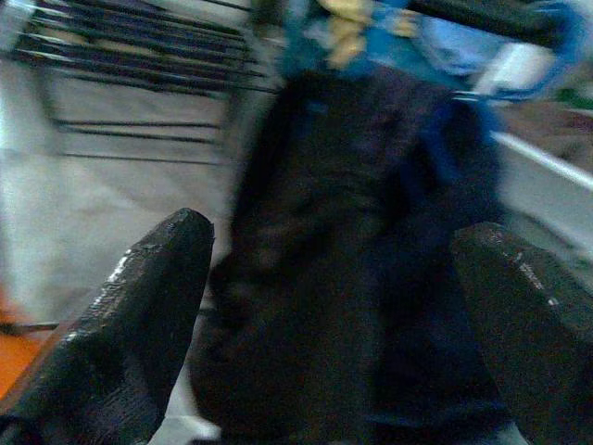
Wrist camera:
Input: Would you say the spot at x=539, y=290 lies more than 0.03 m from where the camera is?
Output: Yep
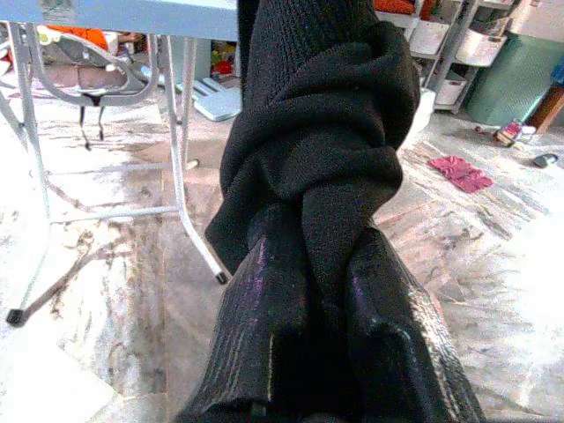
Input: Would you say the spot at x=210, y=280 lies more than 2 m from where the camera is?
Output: Nope
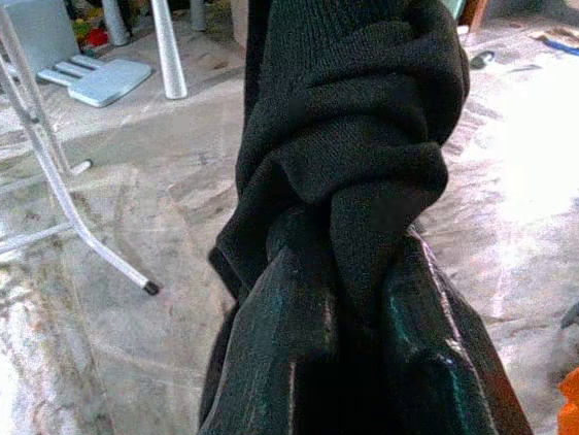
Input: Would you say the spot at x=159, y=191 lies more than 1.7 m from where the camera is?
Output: Nope
